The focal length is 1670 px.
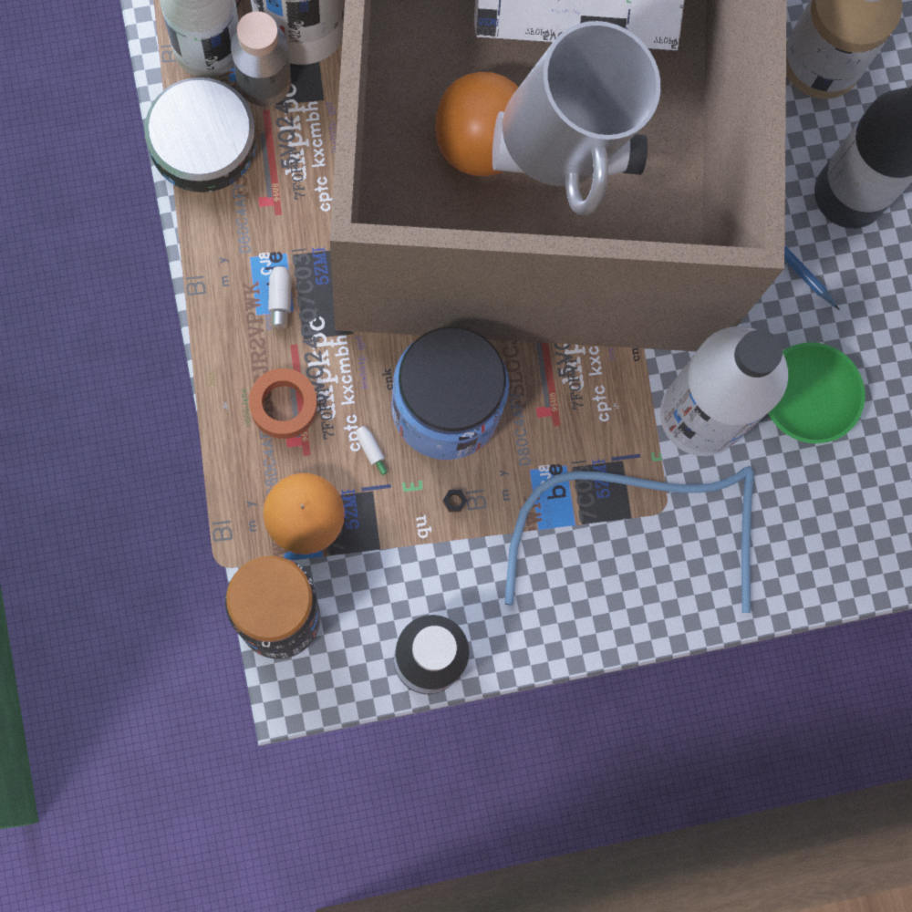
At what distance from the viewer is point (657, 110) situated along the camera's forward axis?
1.352 meters

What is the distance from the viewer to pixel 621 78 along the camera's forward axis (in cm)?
118.3

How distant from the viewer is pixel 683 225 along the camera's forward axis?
1.334 meters

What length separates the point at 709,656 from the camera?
201.7 centimetres

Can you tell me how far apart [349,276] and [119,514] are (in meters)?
0.928

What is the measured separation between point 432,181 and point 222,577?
808mm

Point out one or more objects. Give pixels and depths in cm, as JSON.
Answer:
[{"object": "plug", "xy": [279, 297], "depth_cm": 129.0}]

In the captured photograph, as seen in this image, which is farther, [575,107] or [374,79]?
[374,79]

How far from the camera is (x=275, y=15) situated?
1267 millimetres

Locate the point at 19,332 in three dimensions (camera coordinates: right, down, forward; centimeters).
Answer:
(-53.5, -15.1, 204.6)

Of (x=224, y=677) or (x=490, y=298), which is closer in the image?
(x=490, y=298)

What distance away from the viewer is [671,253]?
43.34 inches

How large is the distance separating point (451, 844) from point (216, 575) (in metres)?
0.423

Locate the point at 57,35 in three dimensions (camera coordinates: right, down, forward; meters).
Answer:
(-0.506, -0.535, 2.123)

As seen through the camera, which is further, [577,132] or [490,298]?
[490,298]

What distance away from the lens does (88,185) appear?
6.848 ft

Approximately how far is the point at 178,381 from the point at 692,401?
39.04 inches

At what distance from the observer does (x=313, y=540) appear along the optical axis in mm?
1226
